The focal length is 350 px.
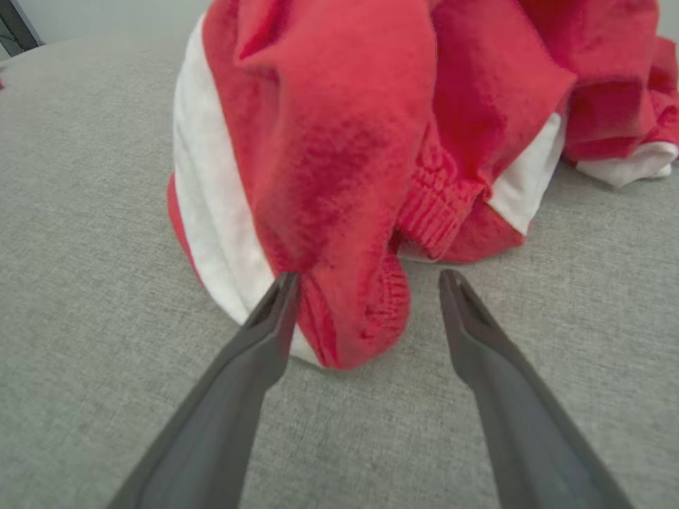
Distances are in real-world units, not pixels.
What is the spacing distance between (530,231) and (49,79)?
416 mm

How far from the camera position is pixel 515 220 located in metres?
0.12

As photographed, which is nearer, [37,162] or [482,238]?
[482,238]

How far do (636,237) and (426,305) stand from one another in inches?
3.75

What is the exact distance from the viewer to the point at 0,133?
0.26m

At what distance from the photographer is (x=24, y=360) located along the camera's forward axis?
0.450 ft

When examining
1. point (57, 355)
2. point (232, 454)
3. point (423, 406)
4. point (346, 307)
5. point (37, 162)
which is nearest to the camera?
point (232, 454)

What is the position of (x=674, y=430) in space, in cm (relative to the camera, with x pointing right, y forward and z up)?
(9.9, 9.5, -5.2)

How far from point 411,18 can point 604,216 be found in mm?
130

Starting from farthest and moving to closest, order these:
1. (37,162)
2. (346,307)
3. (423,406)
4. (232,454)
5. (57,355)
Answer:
(37,162) > (57,355) > (423,406) > (346,307) > (232,454)

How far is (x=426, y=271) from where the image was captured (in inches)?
5.37

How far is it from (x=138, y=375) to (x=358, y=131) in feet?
0.38

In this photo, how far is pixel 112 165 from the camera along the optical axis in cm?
20.7

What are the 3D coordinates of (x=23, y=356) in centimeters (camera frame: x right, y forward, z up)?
(-12.4, 13.8, -4.0)

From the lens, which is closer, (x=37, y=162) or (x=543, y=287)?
(x=543, y=287)

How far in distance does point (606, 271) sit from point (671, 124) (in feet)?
0.23

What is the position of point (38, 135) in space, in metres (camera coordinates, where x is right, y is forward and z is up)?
(-0.208, 0.243, 0.083)

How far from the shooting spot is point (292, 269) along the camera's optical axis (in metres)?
0.10

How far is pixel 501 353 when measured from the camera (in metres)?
0.07

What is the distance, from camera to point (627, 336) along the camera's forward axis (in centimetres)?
11.2

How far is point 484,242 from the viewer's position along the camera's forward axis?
12.6 centimetres

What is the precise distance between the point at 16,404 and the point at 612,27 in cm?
23.8

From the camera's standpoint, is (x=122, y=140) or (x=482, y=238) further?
(x=122, y=140)
